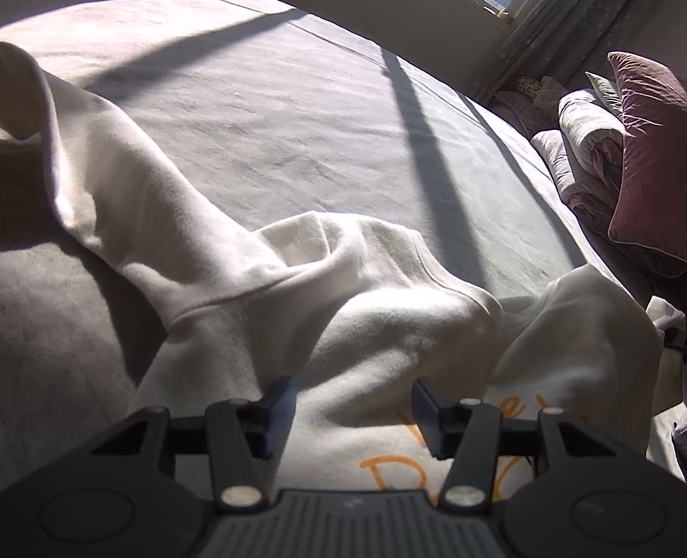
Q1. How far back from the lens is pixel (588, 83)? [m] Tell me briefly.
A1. Relative to the camera, pixel (588, 83) sits at a depth of 1.731 meters.

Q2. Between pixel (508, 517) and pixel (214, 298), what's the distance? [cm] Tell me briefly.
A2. The straight-line distance between pixel (508, 517) and pixel (214, 298) is 12.4 centimeters.

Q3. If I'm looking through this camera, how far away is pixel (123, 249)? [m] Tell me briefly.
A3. Along the camera's viewing axis, pixel (123, 249) is 0.163 meters out.

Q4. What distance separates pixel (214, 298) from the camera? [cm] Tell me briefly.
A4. The z-distance from the camera to pixel (214, 298) is 14.2 centimeters.

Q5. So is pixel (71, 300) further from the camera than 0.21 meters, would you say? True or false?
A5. false

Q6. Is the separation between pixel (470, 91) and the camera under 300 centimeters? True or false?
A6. true

